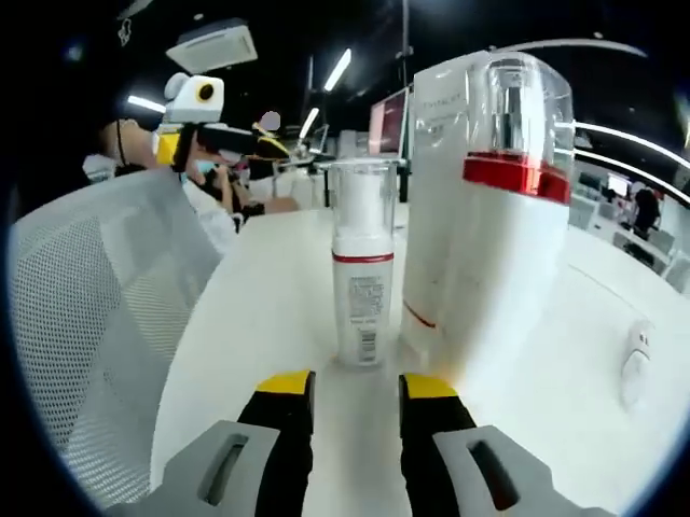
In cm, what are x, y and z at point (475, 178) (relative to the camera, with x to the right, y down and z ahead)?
(4.2, -3.2, 6.8)

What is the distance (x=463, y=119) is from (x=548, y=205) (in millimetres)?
60

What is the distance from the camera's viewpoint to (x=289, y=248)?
34.2 centimetres

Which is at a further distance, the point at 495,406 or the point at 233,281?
the point at 233,281

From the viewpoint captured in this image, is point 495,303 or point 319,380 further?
point 319,380

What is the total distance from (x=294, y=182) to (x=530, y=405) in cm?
186.2

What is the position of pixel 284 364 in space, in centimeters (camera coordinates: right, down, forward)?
(-5.2, 6.8, 14.5)

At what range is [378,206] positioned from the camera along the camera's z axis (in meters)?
0.095

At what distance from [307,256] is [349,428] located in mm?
240

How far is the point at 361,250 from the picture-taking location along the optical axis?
9.9 cm

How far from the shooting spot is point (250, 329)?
6.90 inches

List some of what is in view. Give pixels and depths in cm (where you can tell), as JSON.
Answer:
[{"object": "white carton", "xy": [437, 130], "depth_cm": 9.8}, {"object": "white mouse", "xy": [635, 360]}, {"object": "white table", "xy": [270, 292], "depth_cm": 22.8}, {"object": "taller white bottle", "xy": [501, 233], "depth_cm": 6.2}, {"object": "small white pump bottle", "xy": [362, 281], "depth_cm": 10.5}]

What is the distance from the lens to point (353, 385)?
0.432ft

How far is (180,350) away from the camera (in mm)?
140

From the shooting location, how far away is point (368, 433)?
0.330 feet

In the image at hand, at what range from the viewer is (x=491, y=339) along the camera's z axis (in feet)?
0.251

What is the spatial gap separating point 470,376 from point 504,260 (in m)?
0.058

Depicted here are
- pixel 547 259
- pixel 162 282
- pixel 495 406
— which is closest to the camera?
pixel 547 259
